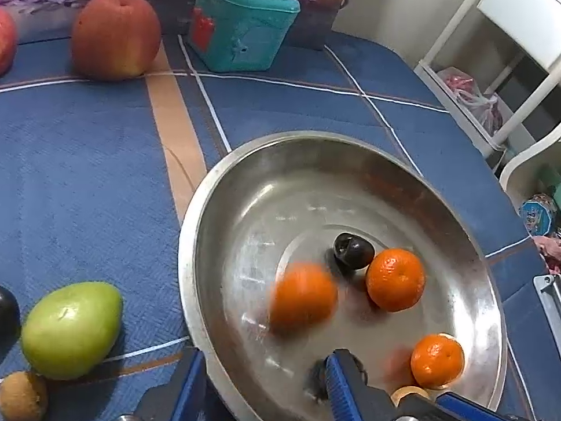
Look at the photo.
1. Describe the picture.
A metal bowl holding orange and dark fruits sits on a blue striped cloth, with more fruit and a teal container around it.
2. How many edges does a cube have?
A cube has 12 edges.
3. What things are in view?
Metal bowl, orange, dark, green and brown fruits, red apple-like fruit, teal container, blue cloth
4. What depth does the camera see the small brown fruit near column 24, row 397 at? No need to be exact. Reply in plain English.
Around 12 cm.
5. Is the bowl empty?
No, partly filled
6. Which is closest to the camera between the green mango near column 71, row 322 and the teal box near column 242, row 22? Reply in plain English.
The green mango is nearer the lens.
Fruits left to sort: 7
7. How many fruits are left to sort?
There are 7 fruits left to sort.
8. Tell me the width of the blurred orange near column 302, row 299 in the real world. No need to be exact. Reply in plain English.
That'd be about 3 cm.
